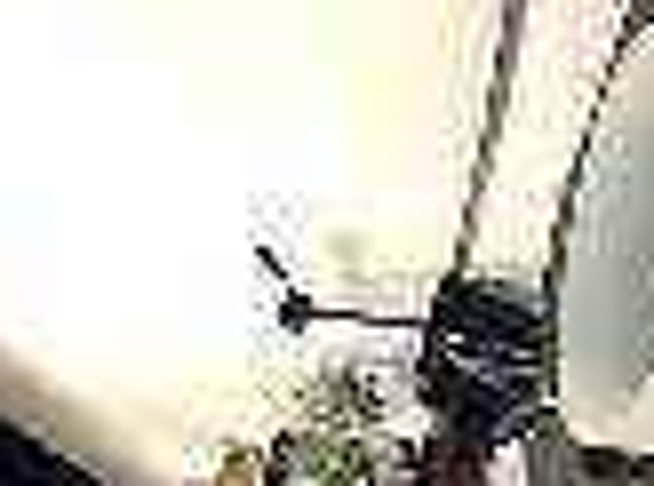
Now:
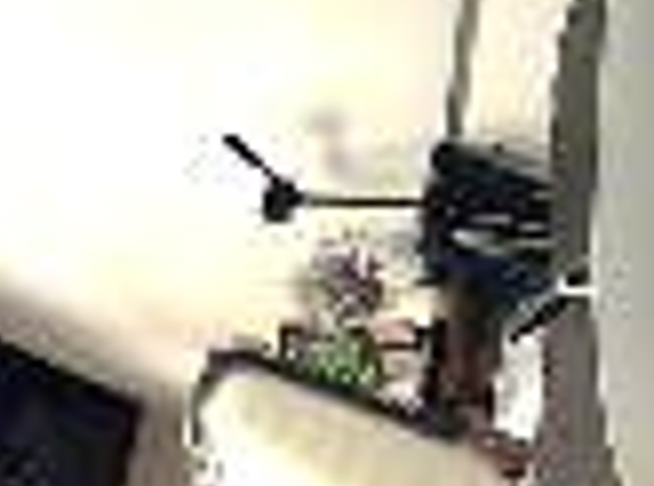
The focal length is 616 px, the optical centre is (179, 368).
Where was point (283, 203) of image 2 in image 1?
[297, 315]
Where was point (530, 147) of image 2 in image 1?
[527, 287]
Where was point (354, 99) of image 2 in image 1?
[373, 226]
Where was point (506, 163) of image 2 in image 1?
[507, 298]
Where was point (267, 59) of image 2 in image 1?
[299, 182]
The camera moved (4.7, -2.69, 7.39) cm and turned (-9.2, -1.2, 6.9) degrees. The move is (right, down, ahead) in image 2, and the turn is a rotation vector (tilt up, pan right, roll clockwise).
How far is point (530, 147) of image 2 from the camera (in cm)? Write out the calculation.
In image 1: (527, 287)
Lens distortion: too large to triangulate
Depth ≈ 105.7 cm
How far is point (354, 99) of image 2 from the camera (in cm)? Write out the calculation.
In image 1: (373, 226)
Lens distortion: too large to triangulate
Depth ≈ 105.7 cm
